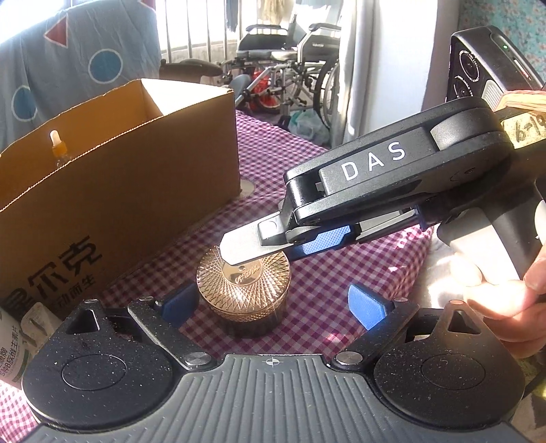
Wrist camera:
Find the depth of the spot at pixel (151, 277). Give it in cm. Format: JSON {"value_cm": 18.3}
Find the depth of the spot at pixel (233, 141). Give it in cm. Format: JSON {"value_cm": 21.3}
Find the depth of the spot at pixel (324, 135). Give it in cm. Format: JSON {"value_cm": 123.2}
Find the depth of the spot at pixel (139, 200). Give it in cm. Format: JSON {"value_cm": 16.7}
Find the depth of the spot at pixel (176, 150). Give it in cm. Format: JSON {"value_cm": 17.2}
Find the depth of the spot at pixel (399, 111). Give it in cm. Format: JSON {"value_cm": 87.4}
